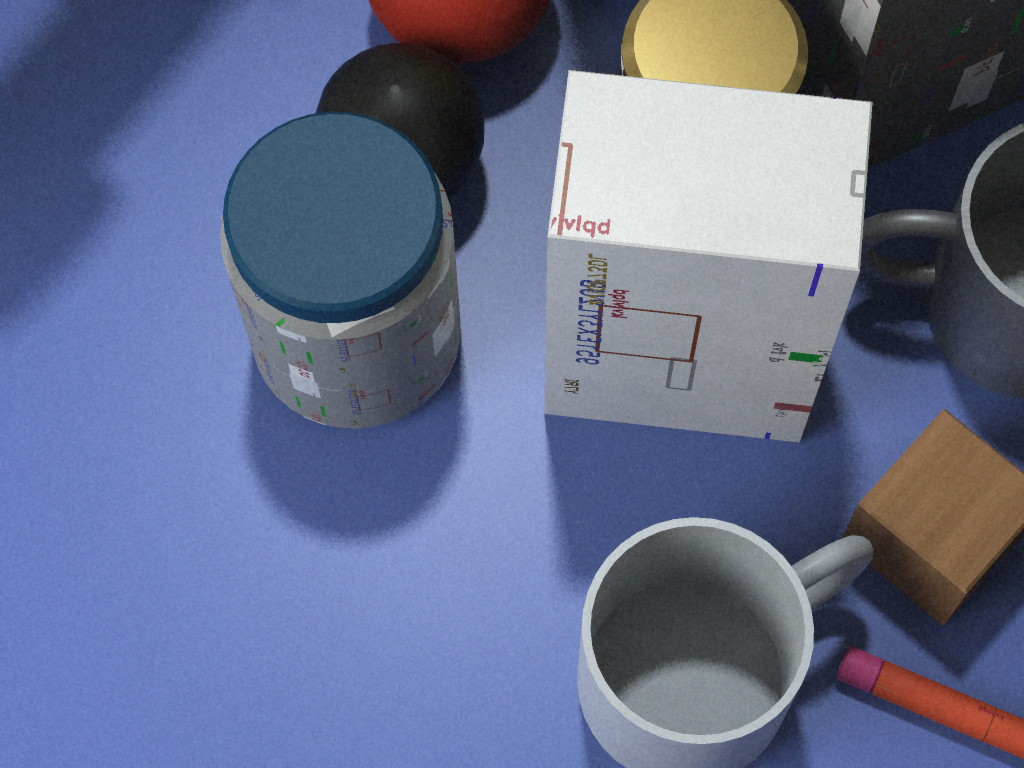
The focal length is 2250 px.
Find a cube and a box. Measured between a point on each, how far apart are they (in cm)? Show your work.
Cube: pixel (942, 516), depth ~ 81.0 cm
Box: pixel (700, 252), depth ~ 71.4 cm
Offset in the image plane ~ 13.0 cm
Depth offset = 81.0 - 71.4 = 9.6 cm
Distance = sqrt(offset in the image plane**2 + depth offset**2) = sqrt(13.0**2 + 9.6**2) = 16.2 cm
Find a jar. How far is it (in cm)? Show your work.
Position in the image: (343, 268)
Edges: (237, 304), (453, 234)
Size in the image = sqrt((453 - 237)**2 + (304 - 234)**2) = 227 px
Actual size ~ 8.0 cm
Depth = focal length * actual size / size in the image = 2250 * 8.0 / 227 = 79.3 cm
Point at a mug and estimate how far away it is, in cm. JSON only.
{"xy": [959, 273], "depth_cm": 83.0}
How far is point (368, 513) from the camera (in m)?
0.863
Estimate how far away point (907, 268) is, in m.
0.870
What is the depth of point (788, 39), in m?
0.795
